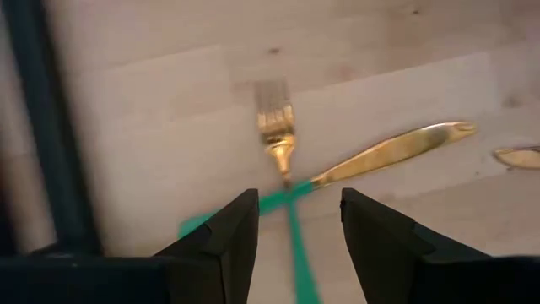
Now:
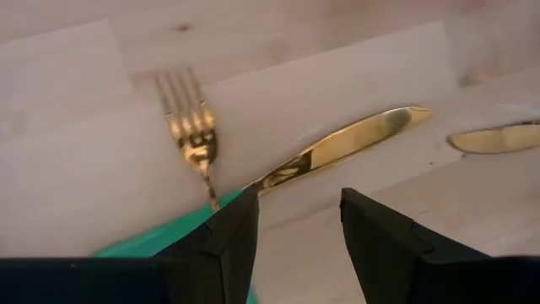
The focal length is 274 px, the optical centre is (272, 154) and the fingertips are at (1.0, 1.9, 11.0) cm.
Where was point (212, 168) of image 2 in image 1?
[287, 159]
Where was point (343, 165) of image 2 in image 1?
[395, 168]
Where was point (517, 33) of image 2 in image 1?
out of view
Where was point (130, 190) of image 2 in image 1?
[221, 172]
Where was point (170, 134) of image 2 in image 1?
[257, 131]
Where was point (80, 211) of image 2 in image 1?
[181, 186]
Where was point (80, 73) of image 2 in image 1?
[197, 82]
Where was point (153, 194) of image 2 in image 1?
[238, 177]
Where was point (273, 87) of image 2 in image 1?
[341, 99]
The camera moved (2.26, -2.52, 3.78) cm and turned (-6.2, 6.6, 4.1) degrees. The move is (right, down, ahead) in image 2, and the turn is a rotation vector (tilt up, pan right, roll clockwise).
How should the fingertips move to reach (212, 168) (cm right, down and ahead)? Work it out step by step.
In image 1: (287, 159)
Lens distortion: small
With the camera's turn undone = (287, 159) rotated by (6.2, -6.6, -4.1) degrees = (255, 129)
Disparity in x = 255 - 212 = 43 px
Pixels from centre = 255 - 272 = -17 px
Depth = (focal length × move right - pixels from centre × move ahead) / disparity = (274 × 2.26 - (-17) × 3.78) / 43 = (619.24 - (-64.26)) / 43 = 683.5 / 43 = 15.9 cm
Right of the camera = (x - centre x) × depth / focal length = (212 - 272) × 15.9 / 274 = -3.5 cm
Down from the camera = (y - centre y) × depth / focal length = (168 - 154) × 15.9 / 274 = 0.8 cm
Offset = (right, down, depth) - fingertips = (-3.5, 0.8, 15.9) - (1.0, 1.9, 11.0) = (-4.5, -1.1, 4.9) cm
Would the fingertips close on that exact spot? no
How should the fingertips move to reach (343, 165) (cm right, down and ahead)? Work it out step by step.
In image 1: (395, 168)
Lens distortion: small
With the camera's turn undone = (395, 168) rotated by (6.2, -6.6, -4.1) degrees = (359, 131)
Disparity in y = 131 - 165 = -34 px
Pixels from centre = 131 - 154 = -23 px
Depth = (focal length × move down - pixels from centre × move ahead) / disparity = (274 × (-2.52) - (-23) × 3.78) / (-34) = (-690.48 - (-86.94)) / (-34) = -603.54 / (-34) = 17.8 cm
Right of the camera = (x - centre x) × depth / focal length = (343 - 272) × 17.8 / 274 = 4.6 cm
Down from the camera = (y - centre y) × depth / focal length = (165 - 154) × 17.8 / 274 = 0.7 cm
Offset = (right, down, depth) - fingertips = (4.6, 0.7, 17.8) - (1.0, 1.9, 11.0) = (3.6, -1.2, 6.8) cm
Would the fingertips close on that exact spot? no
